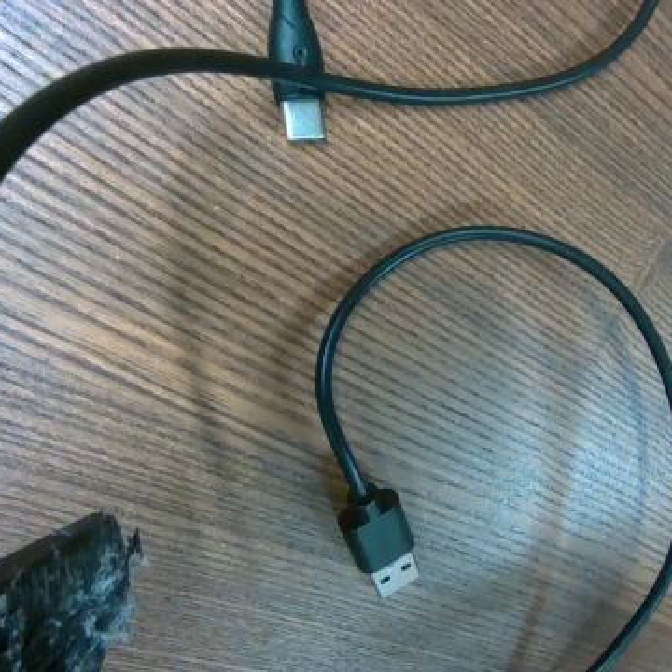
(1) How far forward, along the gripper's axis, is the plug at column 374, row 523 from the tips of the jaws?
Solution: 0.037m more.
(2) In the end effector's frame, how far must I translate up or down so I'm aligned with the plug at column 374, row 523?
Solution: Shift 0.029m down.
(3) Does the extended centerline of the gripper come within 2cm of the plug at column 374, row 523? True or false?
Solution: False.
